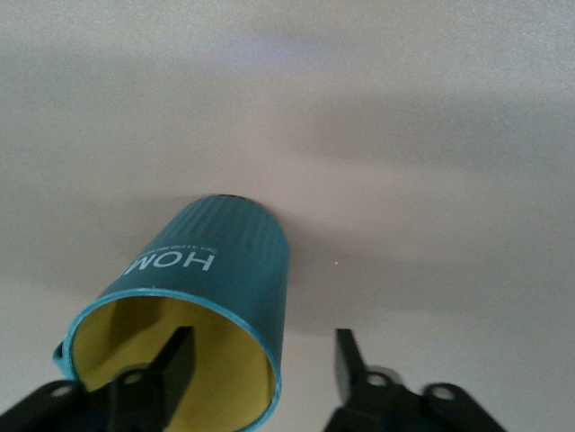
| the cup at (220, 256) depth (cm) | 14.6 |
| the spot at pixel (119, 229) depth (cm) | 21.8 |
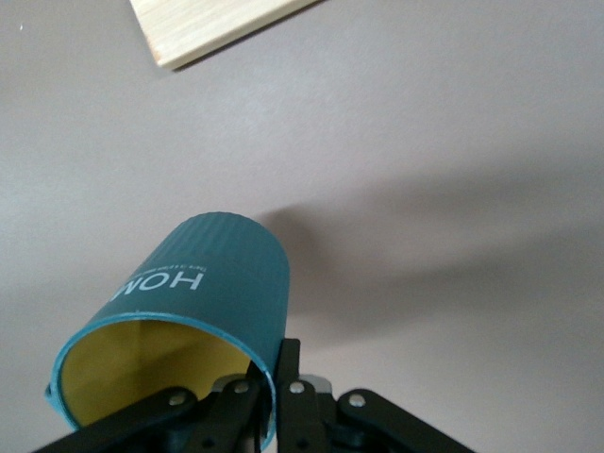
| the spot at pixel (318, 219) depth (cm) | 26.9 |
| the cutting board at (213, 25) depth (cm) | 23.4 |
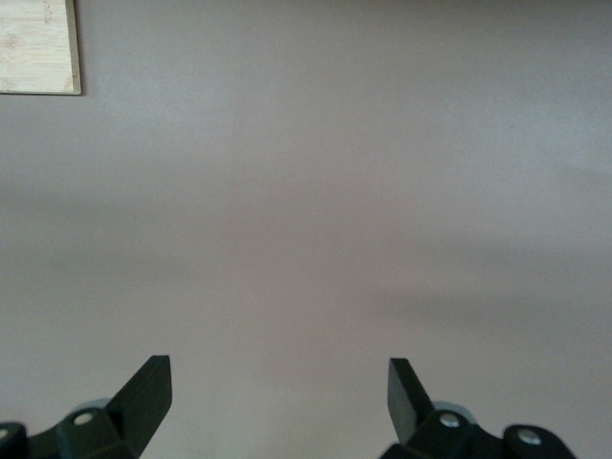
| the table at (280, 383) depth (cm) | 60.7 |
| the spot at pixel (481, 87) depth (cm) | 49.7 |
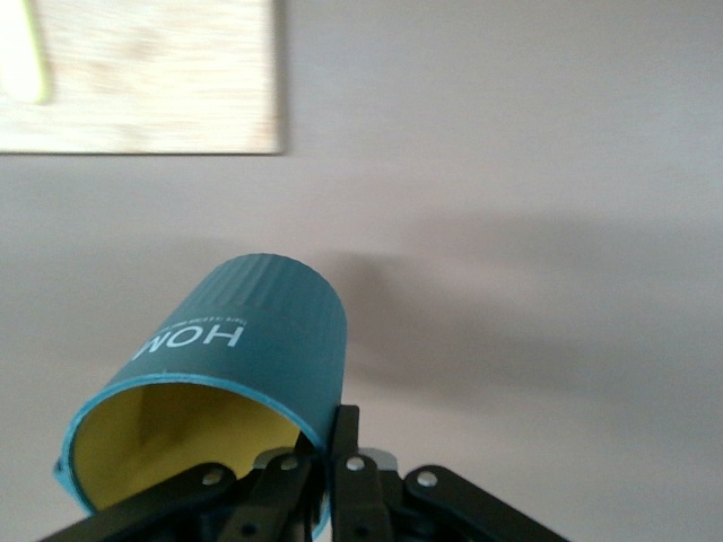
| the small dark teal ribbed cup at (243, 340) depth (cm) | 13.3 |
| the spot at pixel (192, 119) depth (cm) | 27.8 |
